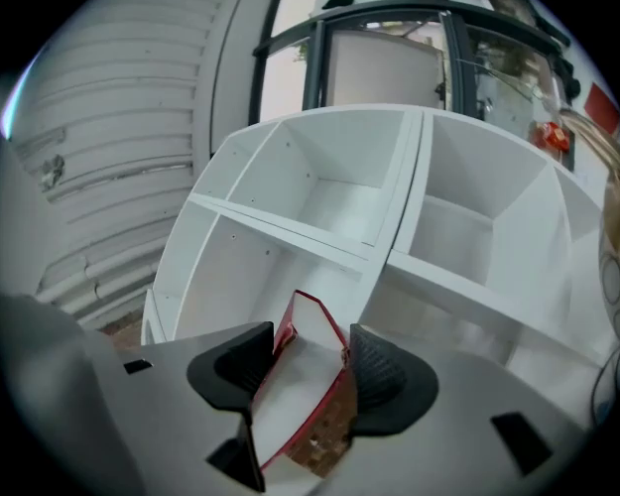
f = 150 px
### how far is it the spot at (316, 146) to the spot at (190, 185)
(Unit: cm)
Approx. 157.2 centimetres

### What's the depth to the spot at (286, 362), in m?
Approx. 0.085 metres

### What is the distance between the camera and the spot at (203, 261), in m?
Approx. 0.306 metres

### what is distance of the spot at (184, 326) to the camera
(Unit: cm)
Approx. 29.4 centimetres

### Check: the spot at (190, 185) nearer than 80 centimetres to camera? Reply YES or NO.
NO

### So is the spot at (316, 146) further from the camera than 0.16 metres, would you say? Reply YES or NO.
YES

